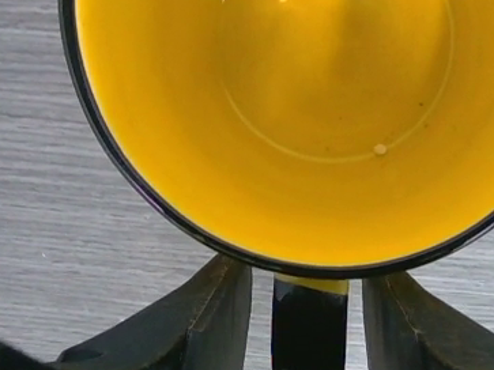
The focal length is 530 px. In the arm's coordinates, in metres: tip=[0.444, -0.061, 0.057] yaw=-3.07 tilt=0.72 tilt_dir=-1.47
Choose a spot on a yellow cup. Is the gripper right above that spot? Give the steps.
Yellow cup: pixel (334, 63)
Going straight down, the gripper lands at: (303, 254)
Gap right in the image ≈ 0.007 m
Gap up in the image ≈ 0.053 m
Image right, in the arm's axes = (cos(yaw), sin(yaw)) = (cos(-3.07), sin(-3.07)) = (-0.997, -0.072)
Image up, in the arm's axes = (-sin(yaw), cos(yaw)) = (0.072, -0.997)
Move = gap right × image right + gap up × image up = 0.007 × (-0.997, -0.072) + 0.053 × (0.072, -0.997) = (-0.003, -0.053) m
Target = tip + move = (0.444, -0.061) + (-0.003, -0.053) = (0.441, -0.114) m
Length of the move = √((-0.003)² + (-0.053)²) = 0.053 m
Lined up (within 0.02 m)? 0.053 ≥ 0.02, so no
